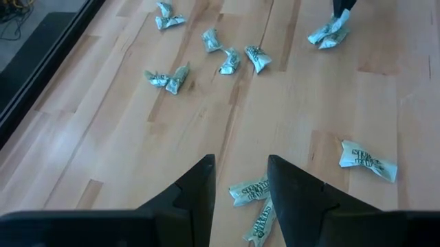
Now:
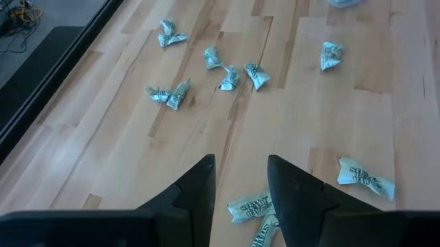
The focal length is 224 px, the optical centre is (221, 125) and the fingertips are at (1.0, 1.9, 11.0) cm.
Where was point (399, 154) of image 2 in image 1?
[402, 136]
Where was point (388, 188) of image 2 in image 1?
[391, 170]
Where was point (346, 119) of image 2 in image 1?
[349, 101]
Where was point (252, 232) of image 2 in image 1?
[254, 215]
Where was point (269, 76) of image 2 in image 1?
[270, 58]
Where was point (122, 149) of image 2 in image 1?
[121, 134]
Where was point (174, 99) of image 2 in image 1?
[174, 83]
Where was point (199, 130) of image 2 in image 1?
[199, 115]
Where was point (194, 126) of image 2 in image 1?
[194, 111]
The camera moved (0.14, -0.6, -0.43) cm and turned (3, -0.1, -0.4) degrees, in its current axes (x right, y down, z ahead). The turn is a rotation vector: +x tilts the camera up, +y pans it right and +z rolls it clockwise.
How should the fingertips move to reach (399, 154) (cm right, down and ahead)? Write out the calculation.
Same point in image 1: (402, 136)
Lens distortion: small
Corrected for the turn = (402, 136) rotated by (-3, 0.1, 0.4) degrees = (403, 149)
Shift in y = 149 − 154 = -5 px, too small to triangulate
Estimated depth ≈ 24.1 cm
Right of the camera ≈ 19.5 cm
Down from the camera ≈ 3.2 cm
From the fingertips = (right, down, depth) − fingertips = (19.5, 3.2, 24.1) − (1.0, 1.9, 11.0) = (18.5, 1.3, 13.1) cm
Between the fingers? no
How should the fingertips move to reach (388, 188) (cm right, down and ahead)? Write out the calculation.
Same point in image 1: (391, 170)
Lens distortion: small
Corrected for the turn = (391, 170) rotated by (-3, 0.1, 0.4) degrees = (393, 184)
Shift in x = 393 − 388 = 5 px, too small to triangulate
Estimated depth ≈ 22.3 cm
Right of the camera ≈ 16.9 cm
Down from the camera ≈ 6.4 cm
From the fingertips = (right, down, depth) − fingertips = (16.9, 6.4, 22.3) − (1.0, 1.9, 11.0) = (15.9, 4.5, 11.3) cm
Between the fingers? no
